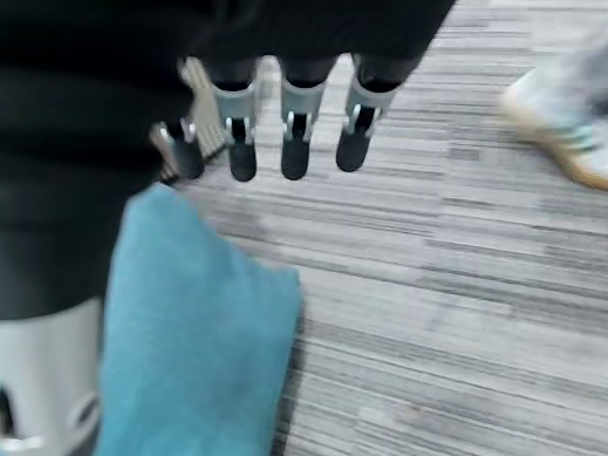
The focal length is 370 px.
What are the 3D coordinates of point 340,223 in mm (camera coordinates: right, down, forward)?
(63, -8, 660)

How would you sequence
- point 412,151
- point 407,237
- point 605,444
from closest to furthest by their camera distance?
1. point 605,444
2. point 407,237
3. point 412,151

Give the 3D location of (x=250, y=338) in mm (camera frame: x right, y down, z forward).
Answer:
(-69, 142, 467)

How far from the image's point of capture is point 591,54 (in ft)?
1.88

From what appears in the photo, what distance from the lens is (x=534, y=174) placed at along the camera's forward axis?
0.67 meters

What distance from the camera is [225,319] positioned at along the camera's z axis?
45.0 centimetres

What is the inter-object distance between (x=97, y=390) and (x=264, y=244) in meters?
0.58

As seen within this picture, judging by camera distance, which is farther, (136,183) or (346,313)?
(346,313)

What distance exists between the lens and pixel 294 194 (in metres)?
0.70

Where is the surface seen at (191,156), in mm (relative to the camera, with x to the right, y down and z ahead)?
(-50, -32, 161)

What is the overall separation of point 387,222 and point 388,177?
0.10 meters

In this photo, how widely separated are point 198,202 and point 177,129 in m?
0.60

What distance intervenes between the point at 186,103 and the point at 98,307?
0.04 meters

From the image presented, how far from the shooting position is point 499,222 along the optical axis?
2.072 ft

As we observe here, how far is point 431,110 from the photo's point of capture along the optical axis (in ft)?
2.52

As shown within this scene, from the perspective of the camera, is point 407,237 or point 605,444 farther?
point 407,237

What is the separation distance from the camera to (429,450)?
0.47 m

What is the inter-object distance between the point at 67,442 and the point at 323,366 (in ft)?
1.64

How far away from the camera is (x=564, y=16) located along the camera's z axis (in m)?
0.86

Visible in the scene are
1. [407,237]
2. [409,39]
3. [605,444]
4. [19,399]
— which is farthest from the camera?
[407,237]

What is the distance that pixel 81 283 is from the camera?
59 millimetres

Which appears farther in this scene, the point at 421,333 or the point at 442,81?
the point at 442,81

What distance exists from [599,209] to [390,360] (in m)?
0.42
